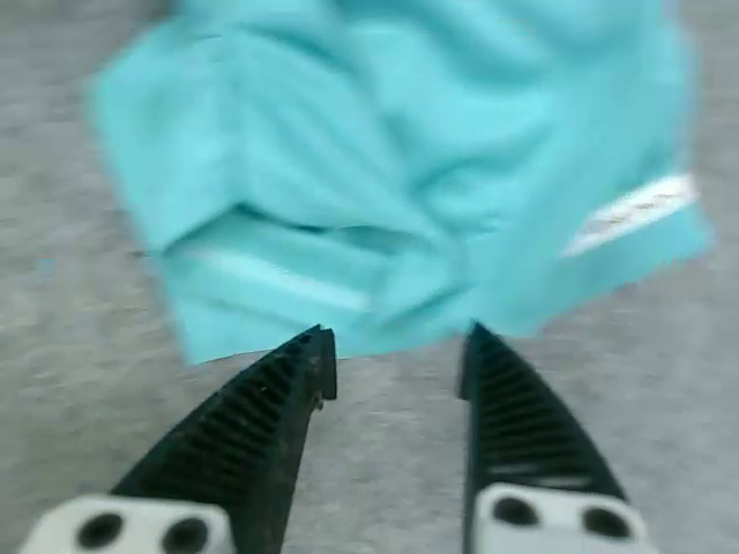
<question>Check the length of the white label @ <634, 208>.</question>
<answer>Approx. 5.4 cm.</answer>
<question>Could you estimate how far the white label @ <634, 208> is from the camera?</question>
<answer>Approx. 21.2 cm.</answer>
